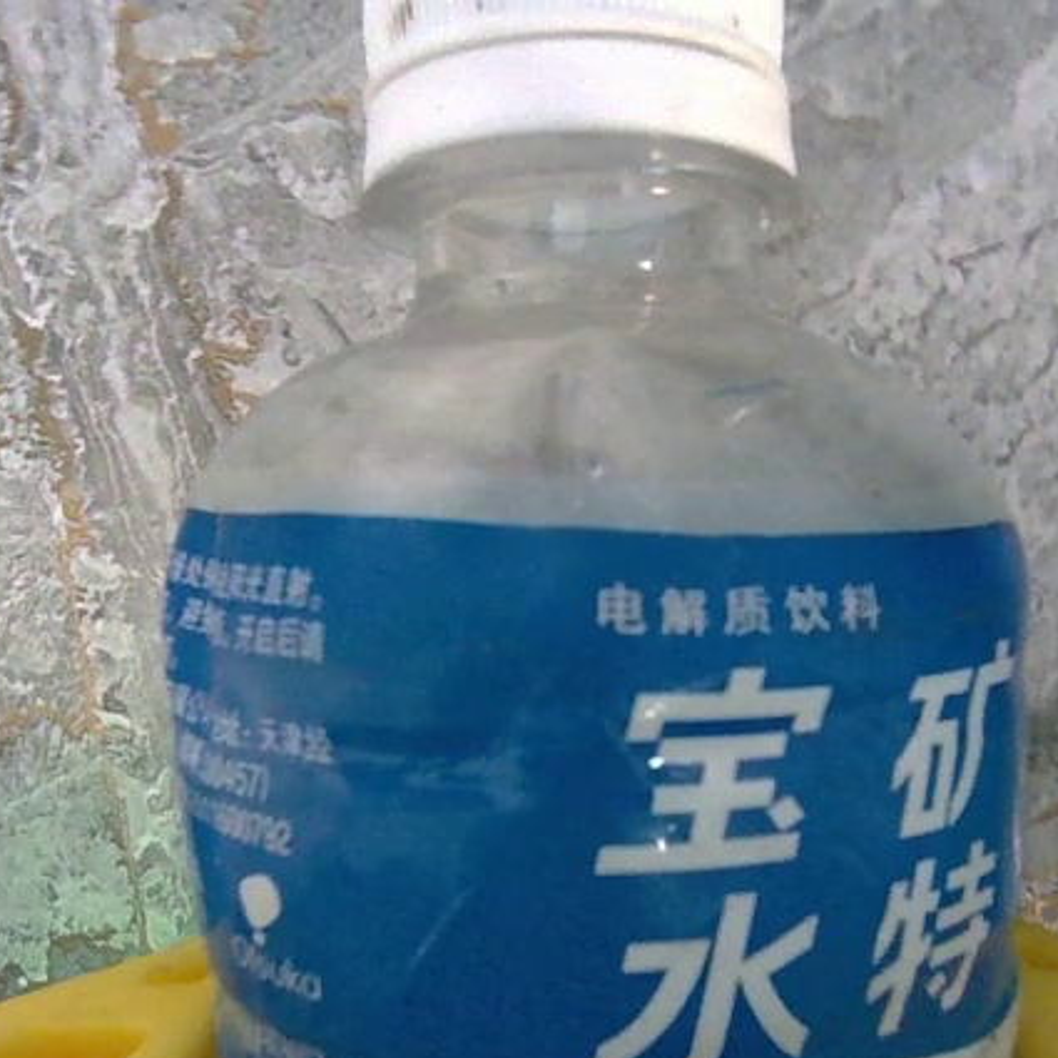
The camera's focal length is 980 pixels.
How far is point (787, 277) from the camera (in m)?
0.102
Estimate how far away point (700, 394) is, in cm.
6.1
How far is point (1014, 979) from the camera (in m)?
0.067
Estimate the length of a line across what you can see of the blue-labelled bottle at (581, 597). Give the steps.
Real span ≈ 5.7 cm
Edge pixels: (168, 597), (1024, 597)
Apparent span = 1024 − 168 = 856 px
